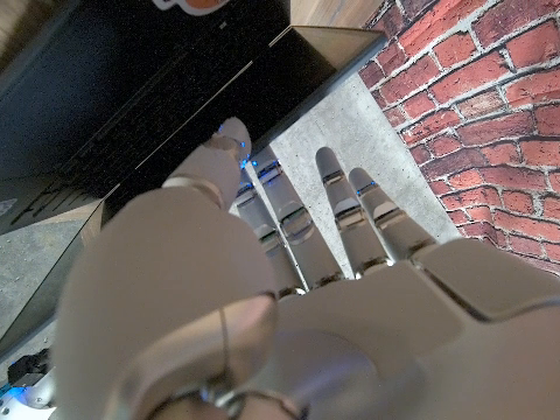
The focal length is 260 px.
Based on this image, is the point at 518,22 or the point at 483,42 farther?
the point at 483,42

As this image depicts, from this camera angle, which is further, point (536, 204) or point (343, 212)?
point (536, 204)

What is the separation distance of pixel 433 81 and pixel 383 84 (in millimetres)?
156

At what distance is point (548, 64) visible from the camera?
445 mm

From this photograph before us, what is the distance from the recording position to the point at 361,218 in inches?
4.74

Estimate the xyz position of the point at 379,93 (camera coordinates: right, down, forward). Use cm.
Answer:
(31.8, -33.7, 80.7)

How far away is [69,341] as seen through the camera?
5.0cm

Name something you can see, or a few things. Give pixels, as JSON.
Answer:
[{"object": "dark laptop", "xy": [105, 105]}]

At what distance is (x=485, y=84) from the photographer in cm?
55.9

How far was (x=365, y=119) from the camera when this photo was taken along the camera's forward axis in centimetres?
91.1

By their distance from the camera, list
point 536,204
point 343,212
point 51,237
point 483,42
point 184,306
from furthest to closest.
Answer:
point 51,237 > point 536,204 > point 483,42 > point 343,212 > point 184,306

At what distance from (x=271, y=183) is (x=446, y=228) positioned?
3.667 ft

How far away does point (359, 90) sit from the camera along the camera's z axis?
870 millimetres

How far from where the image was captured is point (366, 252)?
109 millimetres

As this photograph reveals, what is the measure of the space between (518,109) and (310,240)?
68.6cm

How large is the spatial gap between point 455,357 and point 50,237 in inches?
36.31

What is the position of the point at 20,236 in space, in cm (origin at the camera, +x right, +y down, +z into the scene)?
(-65.2, 6.2, 70.5)

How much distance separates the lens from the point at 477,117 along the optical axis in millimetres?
622
